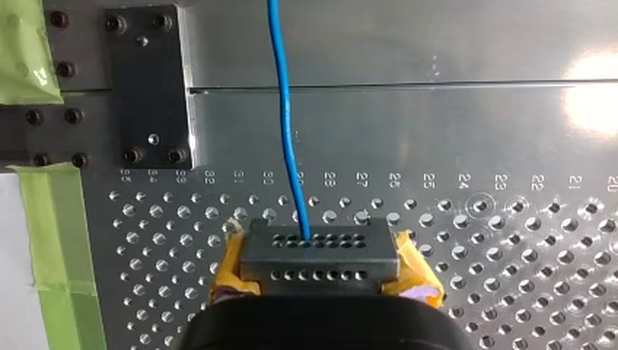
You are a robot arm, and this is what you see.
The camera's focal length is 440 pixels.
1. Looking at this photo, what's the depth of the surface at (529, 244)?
Close to 0.263 metres.
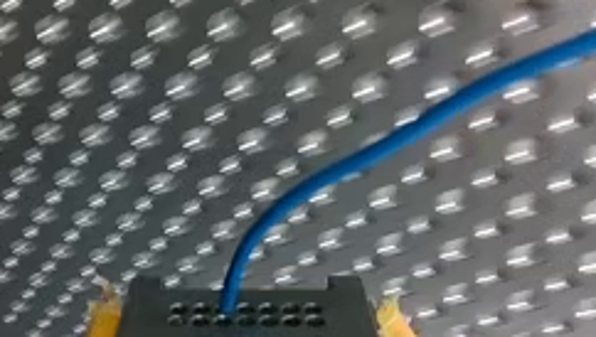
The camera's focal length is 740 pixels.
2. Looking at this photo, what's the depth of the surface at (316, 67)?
Close to 0.218 metres.
